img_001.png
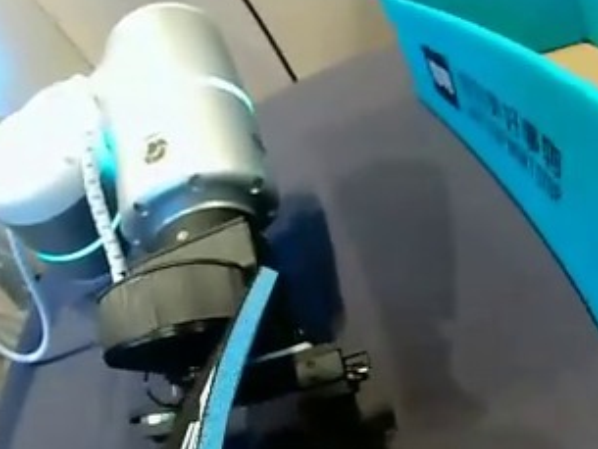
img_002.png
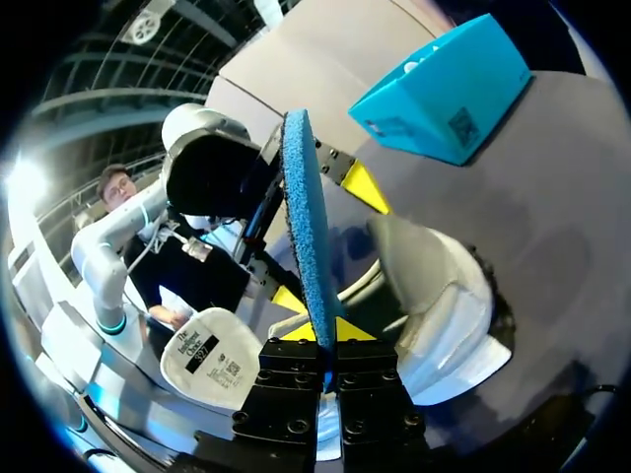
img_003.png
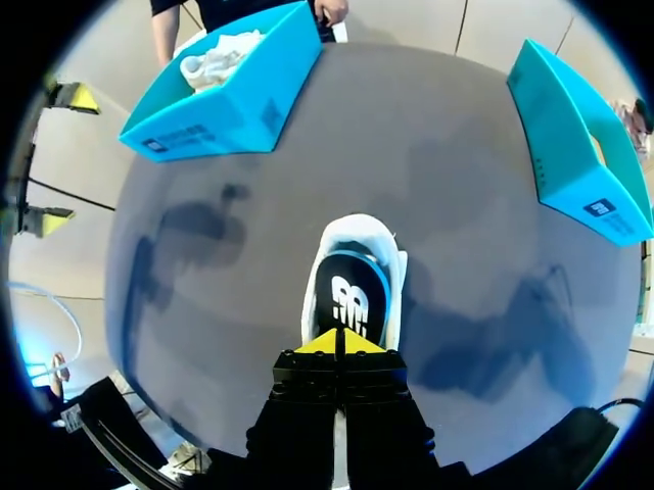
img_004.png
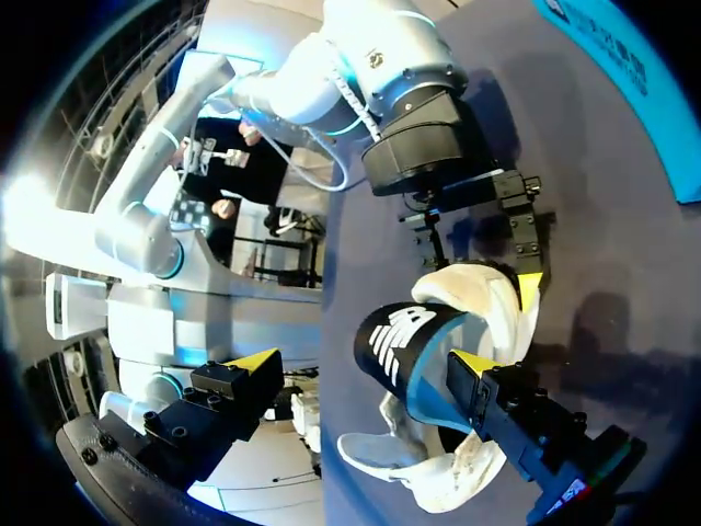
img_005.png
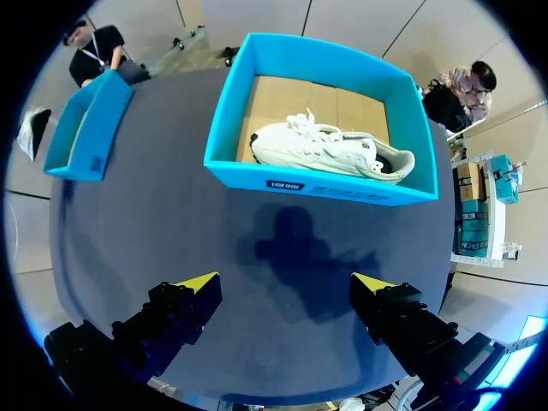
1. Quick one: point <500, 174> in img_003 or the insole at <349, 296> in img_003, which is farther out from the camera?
point <500, 174> in img_003
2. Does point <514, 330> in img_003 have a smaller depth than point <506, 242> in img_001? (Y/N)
Y
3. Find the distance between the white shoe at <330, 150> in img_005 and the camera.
about 25.1cm
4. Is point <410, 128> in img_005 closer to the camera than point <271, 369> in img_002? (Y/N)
N
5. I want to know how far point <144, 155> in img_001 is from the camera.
about 21.4cm
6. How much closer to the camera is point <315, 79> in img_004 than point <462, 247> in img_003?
5.4cm
